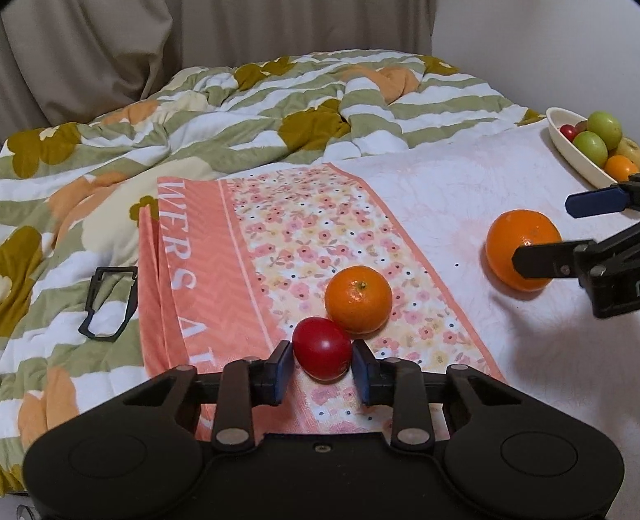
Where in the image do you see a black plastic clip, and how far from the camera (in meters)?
[109, 302], 0.423 meters

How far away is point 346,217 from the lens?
0.23 meters

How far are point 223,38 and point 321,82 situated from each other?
56.1 cm

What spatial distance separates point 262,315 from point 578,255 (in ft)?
0.57

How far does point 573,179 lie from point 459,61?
1125 mm

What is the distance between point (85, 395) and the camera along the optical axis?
1.024 feet

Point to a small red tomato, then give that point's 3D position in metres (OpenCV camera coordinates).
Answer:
[322,354], at (0.001, 0.044, 0.140)

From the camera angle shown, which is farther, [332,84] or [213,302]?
[332,84]

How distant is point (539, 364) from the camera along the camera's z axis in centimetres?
15.1

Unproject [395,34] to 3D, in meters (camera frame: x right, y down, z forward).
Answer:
(0.354, -1.096, 1.162)

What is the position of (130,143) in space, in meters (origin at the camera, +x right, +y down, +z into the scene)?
(-0.470, -0.297, 0.622)

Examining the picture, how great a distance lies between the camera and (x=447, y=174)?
0.844 feet

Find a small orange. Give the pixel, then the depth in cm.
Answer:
[358, 299], 15.6 cm

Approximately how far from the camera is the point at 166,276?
18.9cm

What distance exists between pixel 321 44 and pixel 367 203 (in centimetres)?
126.3

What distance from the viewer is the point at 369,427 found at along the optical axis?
14.1cm

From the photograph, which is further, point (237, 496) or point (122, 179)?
point (122, 179)

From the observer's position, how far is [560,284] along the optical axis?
0.602 ft

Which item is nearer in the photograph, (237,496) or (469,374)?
(237,496)

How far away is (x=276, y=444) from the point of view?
0.06 metres

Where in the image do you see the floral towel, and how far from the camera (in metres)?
(307, 222), 0.225 metres
